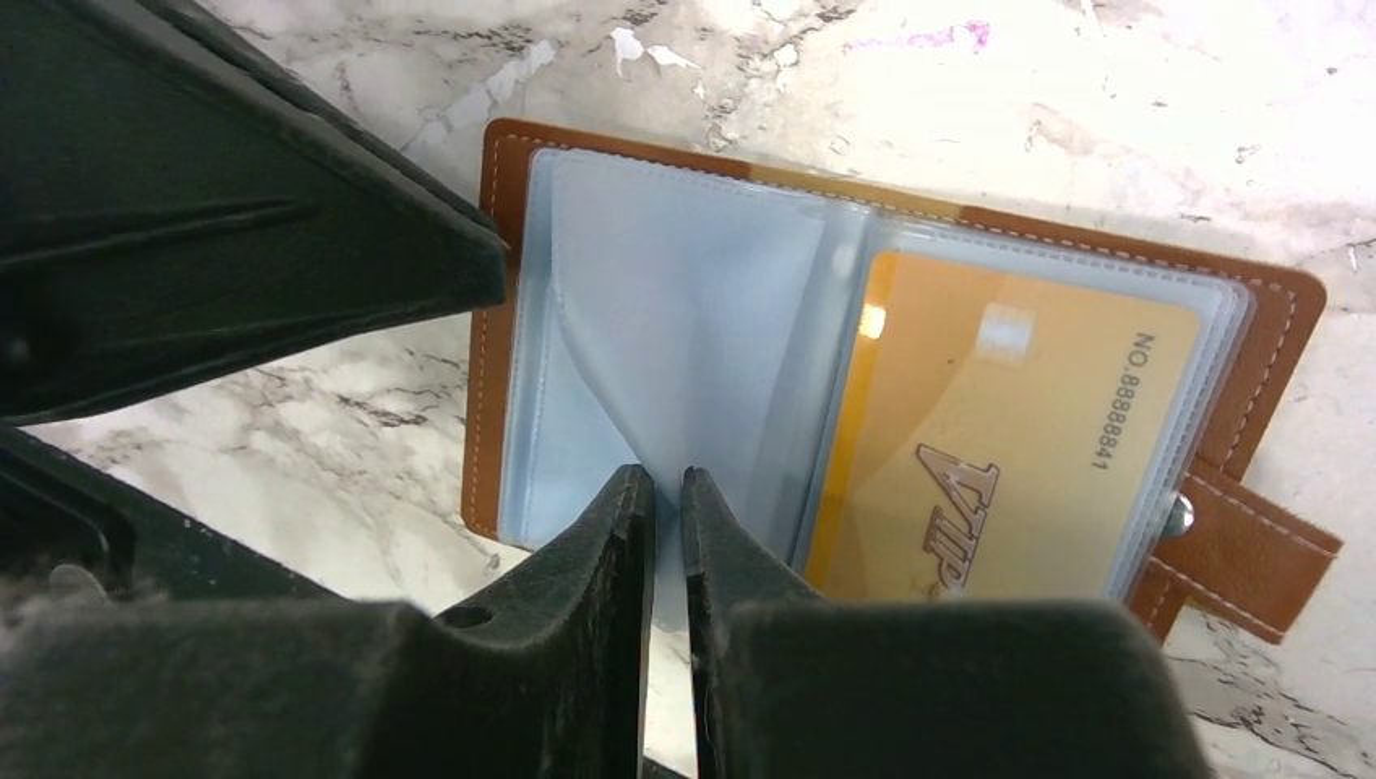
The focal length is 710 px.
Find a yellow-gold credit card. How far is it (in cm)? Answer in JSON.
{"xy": [1014, 377], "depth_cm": 13.0}
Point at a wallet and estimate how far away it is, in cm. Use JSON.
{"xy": [700, 239], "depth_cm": 14.6}
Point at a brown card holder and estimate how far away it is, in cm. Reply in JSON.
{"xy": [1248, 560], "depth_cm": 13.0}
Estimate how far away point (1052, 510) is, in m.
0.133
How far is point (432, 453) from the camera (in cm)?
19.6
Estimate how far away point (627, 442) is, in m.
0.160
